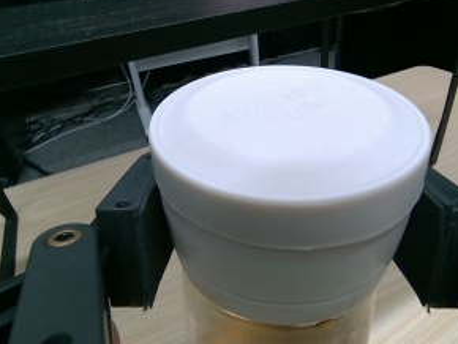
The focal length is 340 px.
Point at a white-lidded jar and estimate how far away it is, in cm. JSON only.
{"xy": [289, 194], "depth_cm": 5.7}
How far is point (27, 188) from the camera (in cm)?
43.5
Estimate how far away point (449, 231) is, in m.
0.070
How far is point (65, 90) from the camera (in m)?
2.016
